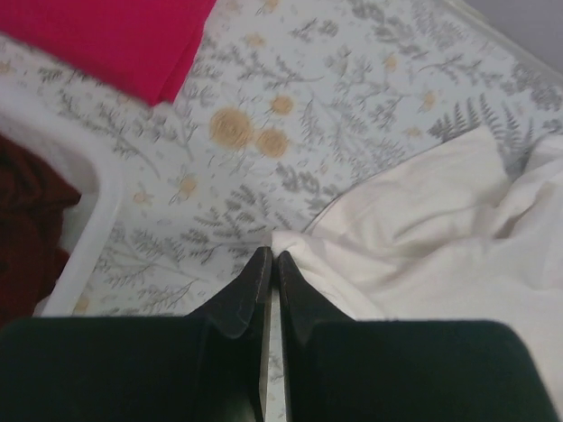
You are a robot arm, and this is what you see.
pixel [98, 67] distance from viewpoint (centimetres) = 29
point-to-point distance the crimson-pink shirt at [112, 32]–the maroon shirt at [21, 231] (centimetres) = 18
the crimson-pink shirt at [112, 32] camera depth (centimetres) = 29
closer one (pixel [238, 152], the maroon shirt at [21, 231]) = maroon shirt at [21, 231]
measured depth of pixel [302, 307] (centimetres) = 9
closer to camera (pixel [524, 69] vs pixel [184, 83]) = pixel [184, 83]
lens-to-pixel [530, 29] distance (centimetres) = 42
